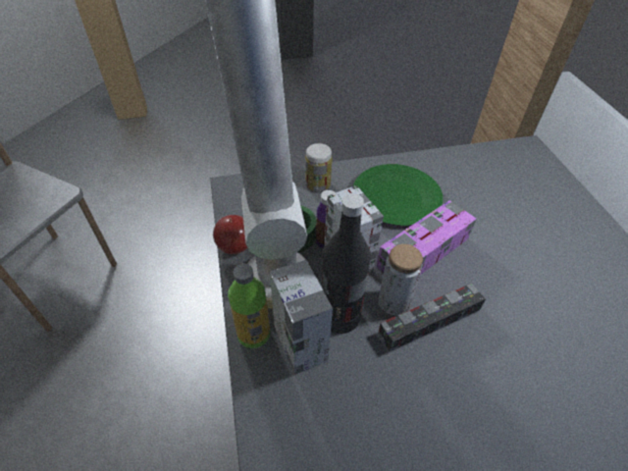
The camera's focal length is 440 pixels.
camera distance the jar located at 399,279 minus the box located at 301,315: 11.3 centimeters.
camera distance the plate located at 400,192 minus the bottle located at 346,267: 39.4 centimeters.
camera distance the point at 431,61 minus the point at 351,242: 279.8 centimeters.
